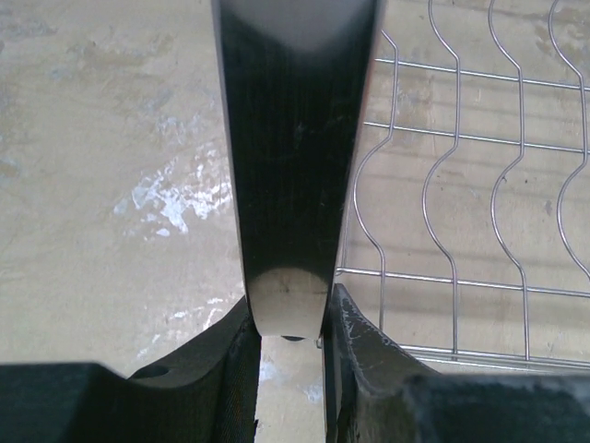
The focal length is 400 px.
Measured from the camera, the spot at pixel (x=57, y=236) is 25.7 centimeters away.
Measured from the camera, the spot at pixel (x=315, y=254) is 8.2 centimeters away.
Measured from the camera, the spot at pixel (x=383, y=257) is 24.9 centimeters away.
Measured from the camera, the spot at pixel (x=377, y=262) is 25.0 centimeters away.
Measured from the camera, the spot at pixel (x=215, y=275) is 25.0 centimeters away.
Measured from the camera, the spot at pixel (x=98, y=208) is 26.1 centimeters away.
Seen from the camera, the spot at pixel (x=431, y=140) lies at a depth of 26.8 centimeters.
